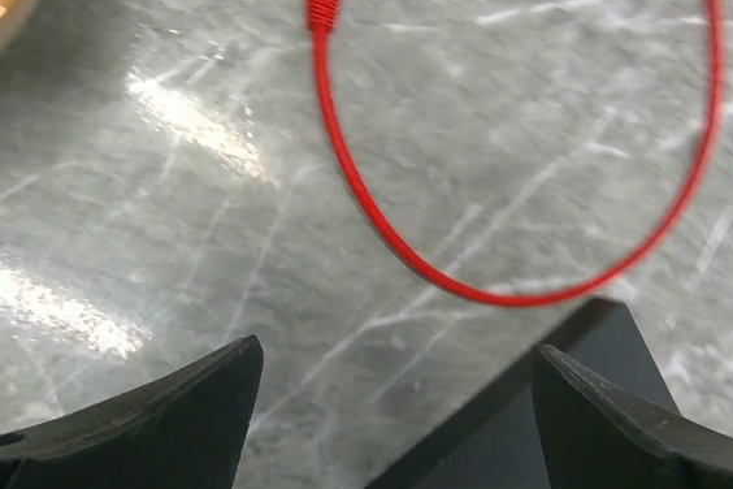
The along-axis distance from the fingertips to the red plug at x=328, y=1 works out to 141 millimeters.
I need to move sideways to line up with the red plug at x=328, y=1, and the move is 31 millimeters left.
